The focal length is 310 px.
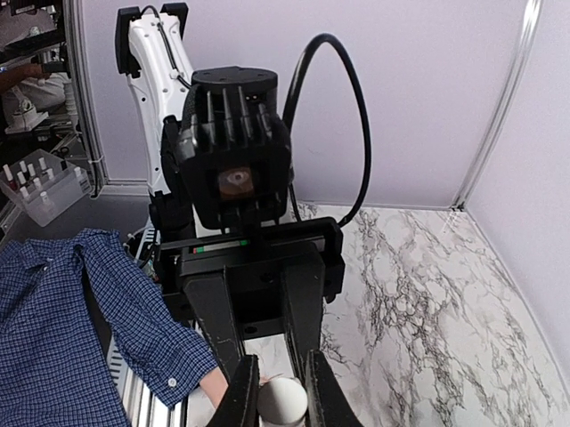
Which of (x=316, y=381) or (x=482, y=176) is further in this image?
(x=482, y=176)

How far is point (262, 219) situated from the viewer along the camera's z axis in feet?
0.405

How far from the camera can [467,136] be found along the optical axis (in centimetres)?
71.0

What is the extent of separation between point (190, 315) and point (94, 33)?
63.5 cm

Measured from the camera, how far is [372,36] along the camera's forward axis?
0.550m

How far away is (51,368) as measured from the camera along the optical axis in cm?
33.7

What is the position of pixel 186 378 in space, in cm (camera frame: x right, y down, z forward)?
(-12.4, 22.8, 36.2)

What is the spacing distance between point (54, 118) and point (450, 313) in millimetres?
1449

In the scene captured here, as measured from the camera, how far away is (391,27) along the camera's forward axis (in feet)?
1.760

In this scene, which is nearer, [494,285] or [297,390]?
[297,390]

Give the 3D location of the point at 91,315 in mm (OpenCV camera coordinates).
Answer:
(-309, 174, 424)

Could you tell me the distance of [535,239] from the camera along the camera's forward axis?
1.784ft

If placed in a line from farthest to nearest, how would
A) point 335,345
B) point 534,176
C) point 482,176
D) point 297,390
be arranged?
1. point 482,176
2. point 534,176
3. point 335,345
4. point 297,390

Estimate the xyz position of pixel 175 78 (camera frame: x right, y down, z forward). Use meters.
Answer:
(-0.109, -0.142, 0.297)

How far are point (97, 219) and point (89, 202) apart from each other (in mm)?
76

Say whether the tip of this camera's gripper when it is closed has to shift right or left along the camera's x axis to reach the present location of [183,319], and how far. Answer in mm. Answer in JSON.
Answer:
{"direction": "left", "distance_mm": 56}

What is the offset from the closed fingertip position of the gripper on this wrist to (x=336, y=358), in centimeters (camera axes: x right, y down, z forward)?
(9.0, 17.8, 33.9)

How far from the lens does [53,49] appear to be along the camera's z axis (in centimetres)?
62.1

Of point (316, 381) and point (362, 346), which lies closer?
point (316, 381)

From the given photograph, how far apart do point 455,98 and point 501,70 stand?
169 mm

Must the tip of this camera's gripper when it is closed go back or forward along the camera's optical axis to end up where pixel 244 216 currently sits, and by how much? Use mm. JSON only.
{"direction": "forward", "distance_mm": 27}

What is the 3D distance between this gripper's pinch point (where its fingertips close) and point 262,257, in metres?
0.060

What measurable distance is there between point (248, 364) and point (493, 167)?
88.1 cm

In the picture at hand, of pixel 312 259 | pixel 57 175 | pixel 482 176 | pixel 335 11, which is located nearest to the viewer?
pixel 312 259

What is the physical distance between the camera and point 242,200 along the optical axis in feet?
0.375

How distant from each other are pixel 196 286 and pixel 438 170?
0.818 m

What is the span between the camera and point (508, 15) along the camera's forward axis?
0.495 m
